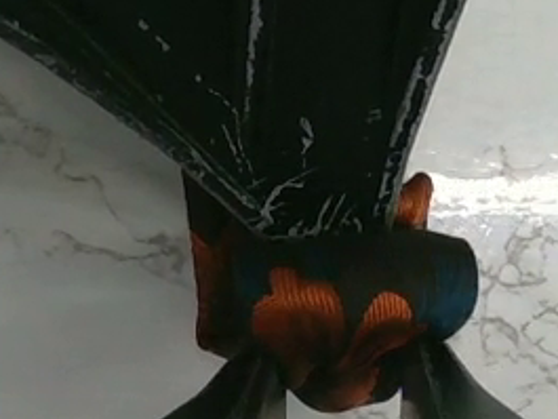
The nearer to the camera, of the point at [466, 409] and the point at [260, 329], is the point at [466, 409].
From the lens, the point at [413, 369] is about 4.6 inches away.
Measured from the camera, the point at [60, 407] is 6.7 inches away.
